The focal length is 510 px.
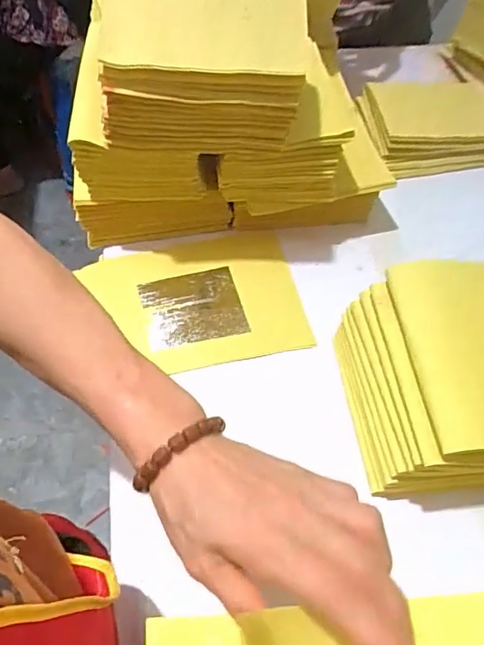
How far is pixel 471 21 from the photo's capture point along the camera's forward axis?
822mm

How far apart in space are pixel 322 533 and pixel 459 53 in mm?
866

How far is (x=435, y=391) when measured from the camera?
0.452 metres

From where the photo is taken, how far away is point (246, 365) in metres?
0.502

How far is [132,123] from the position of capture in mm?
436

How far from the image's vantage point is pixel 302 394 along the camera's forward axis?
52.3cm

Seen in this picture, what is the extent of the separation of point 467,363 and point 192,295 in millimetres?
272

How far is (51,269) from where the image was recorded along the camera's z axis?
300 millimetres

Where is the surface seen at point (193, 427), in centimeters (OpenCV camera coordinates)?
(-2.5, 5.4, 25.9)

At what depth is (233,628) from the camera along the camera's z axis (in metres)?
0.241

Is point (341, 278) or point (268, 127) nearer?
point (268, 127)

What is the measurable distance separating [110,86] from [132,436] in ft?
0.945

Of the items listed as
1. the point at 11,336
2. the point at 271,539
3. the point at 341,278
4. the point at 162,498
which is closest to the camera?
the point at 271,539

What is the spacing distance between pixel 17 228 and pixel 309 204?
1.095 feet

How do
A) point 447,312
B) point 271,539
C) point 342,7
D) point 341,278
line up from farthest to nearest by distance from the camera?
point 342,7 → point 341,278 → point 447,312 → point 271,539

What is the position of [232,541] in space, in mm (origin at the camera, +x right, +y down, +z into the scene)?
(-5, 98, 222)

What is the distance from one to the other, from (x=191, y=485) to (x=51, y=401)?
1292mm

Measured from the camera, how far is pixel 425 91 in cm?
73.4

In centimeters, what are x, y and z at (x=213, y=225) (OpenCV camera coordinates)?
(-3.4, -11.2, 58.9)

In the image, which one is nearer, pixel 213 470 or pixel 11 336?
pixel 213 470

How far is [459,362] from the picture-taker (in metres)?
0.446

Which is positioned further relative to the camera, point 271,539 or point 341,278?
point 341,278

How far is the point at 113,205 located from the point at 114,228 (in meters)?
0.034
